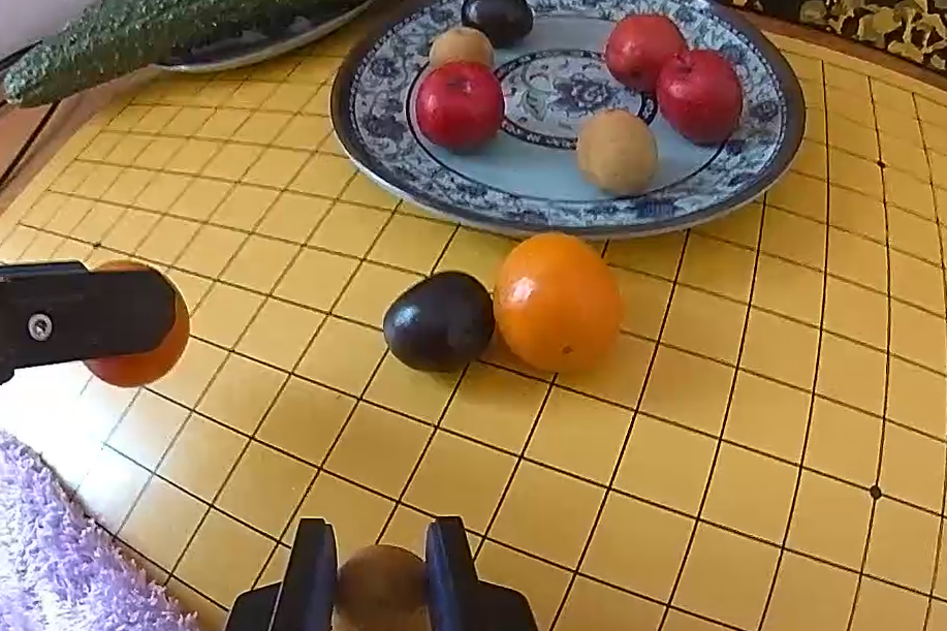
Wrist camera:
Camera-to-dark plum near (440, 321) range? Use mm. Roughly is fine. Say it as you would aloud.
one hundred fifty-five millimetres
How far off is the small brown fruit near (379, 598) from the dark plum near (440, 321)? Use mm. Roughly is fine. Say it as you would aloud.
sixty-eight millimetres
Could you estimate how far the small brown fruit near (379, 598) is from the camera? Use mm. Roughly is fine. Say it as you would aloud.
one hundred twenty-two millimetres
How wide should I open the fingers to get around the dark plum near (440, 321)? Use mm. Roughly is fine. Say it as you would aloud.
twenty-nine millimetres
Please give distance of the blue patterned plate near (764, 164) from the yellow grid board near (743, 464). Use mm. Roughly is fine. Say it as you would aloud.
ninety-seven millimetres
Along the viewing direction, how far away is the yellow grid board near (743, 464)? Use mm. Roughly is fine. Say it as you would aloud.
one hundred thirty-nine millimetres
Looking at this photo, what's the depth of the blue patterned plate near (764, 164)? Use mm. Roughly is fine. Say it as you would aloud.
one hundred sixty-six millimetres
